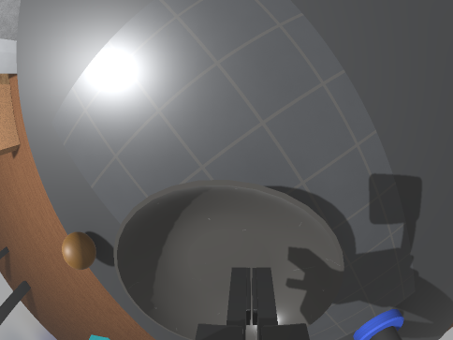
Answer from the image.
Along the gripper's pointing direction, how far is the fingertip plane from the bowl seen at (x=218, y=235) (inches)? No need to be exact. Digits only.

2

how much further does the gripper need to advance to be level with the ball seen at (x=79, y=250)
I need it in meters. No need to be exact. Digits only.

0.03

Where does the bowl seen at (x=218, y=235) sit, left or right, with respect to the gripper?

left

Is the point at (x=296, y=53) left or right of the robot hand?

right

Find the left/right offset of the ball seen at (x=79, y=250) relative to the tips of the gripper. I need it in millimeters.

161 left

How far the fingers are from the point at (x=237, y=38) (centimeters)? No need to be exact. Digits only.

15

